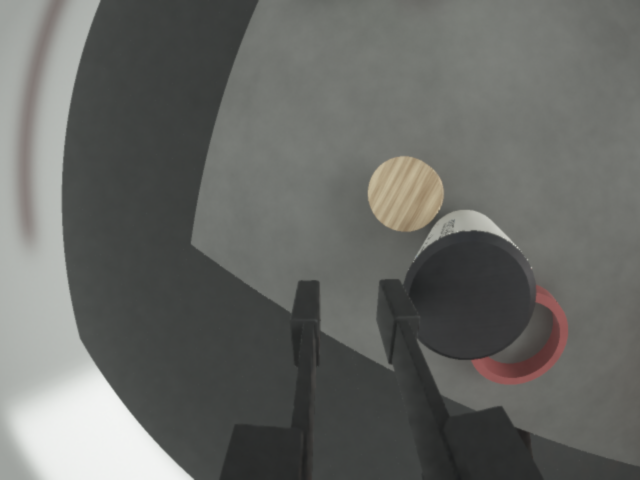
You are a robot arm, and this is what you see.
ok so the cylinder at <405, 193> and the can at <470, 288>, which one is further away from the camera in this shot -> the cylinder
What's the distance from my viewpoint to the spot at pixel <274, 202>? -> 299 millimetres
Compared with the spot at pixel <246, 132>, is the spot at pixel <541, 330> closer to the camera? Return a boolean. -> true
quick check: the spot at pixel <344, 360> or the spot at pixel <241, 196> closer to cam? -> the spot at pixel <241, 196>
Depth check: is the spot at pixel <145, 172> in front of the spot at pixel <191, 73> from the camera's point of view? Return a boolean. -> false
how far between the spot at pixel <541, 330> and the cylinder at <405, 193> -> 181 millimetres
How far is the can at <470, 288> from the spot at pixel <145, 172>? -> 1995 millimetres
